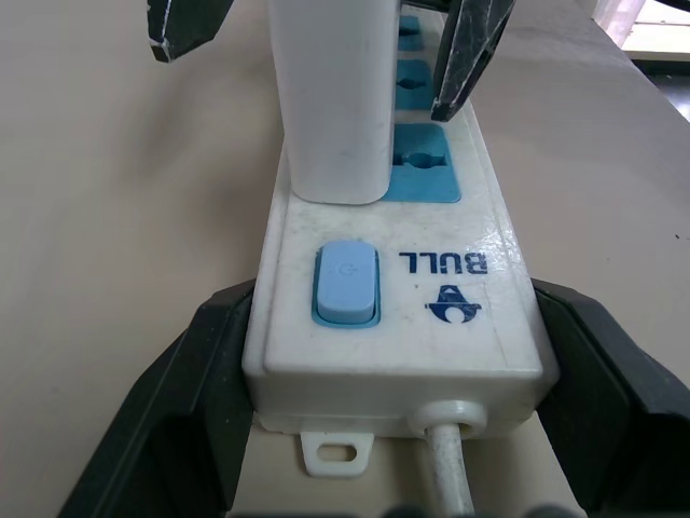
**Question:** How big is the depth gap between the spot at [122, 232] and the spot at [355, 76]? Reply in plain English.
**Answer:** By about 2.2 inches.

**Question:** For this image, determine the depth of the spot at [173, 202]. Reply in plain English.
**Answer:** The camera is 5.7 inches from the spot at [173, 202].

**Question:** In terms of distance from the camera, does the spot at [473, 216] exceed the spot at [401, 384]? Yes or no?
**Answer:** Yes

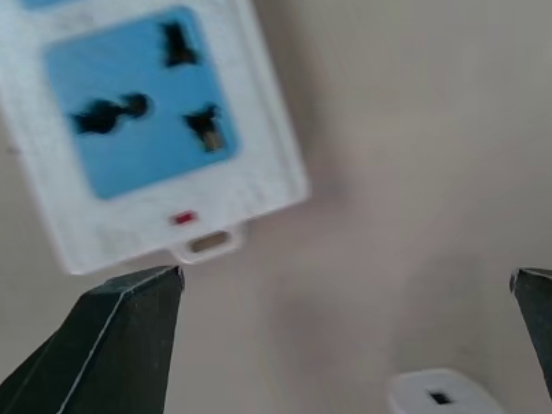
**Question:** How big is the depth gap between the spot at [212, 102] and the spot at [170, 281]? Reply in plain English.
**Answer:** By about 1.2 inches.

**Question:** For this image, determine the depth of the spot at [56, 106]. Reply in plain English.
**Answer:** The camera is 5.0 inches from the spot at [56, 106].

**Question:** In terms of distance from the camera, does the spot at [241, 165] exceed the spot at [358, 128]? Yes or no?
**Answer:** No

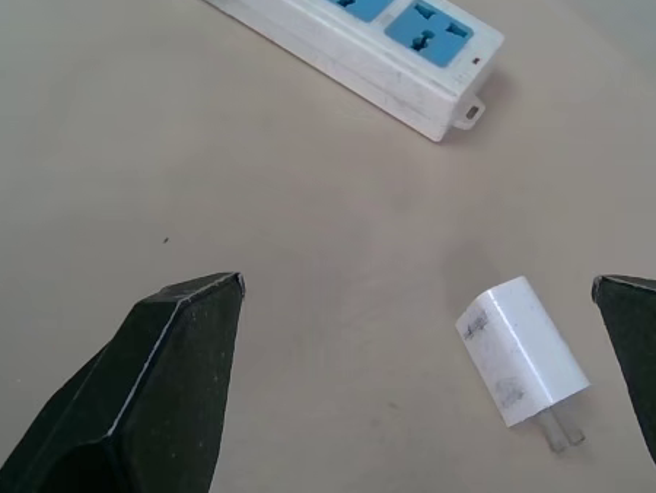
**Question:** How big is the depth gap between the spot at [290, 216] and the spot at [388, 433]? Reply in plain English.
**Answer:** By about 1.5 inches.

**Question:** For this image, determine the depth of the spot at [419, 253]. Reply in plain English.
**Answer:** The camera is 10.1 inches from the spot at [419, 253].

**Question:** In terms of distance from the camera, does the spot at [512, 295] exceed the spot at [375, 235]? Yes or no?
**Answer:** No

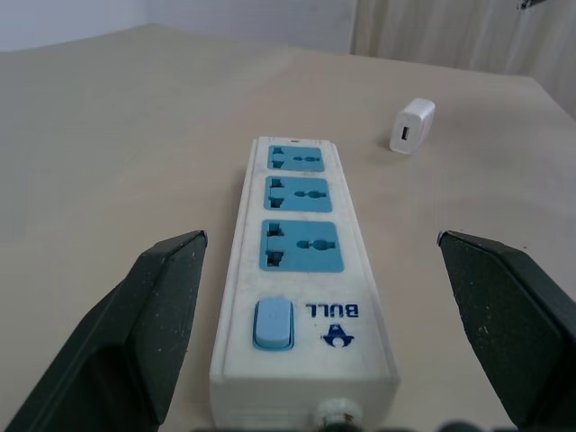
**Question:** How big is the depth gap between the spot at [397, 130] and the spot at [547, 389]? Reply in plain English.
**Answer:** By about 9.2 inches.

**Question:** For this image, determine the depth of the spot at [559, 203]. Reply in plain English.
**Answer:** The camera is 10.0 inches from the spot at [559, 203].

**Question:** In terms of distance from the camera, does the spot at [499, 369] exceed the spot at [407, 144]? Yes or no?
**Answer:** No

